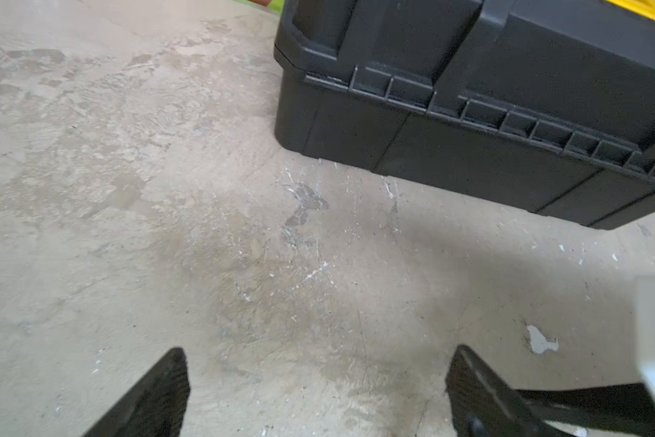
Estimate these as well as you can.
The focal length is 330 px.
Prompt: For a straight-on approach to the toolbox at pixel column 510, row 67, what lateral and vertical repositioning does the gripper need first? Reply in plain English.
Response: Approximately 4.9 inches to the right and 2.0 inches up.

Prompt: fingertips to the toolbox at pixel column 510, row 67, forward component along the approach axis only? Reply in plain English.
Response: The toolbox at pixel column 510, row 67: 6.4 inches.

